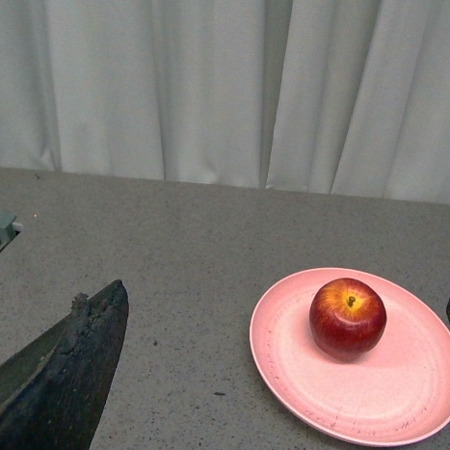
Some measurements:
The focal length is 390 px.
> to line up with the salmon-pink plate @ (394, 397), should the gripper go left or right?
right
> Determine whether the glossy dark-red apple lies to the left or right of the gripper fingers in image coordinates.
right
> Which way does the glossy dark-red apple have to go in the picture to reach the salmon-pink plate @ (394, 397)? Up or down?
down
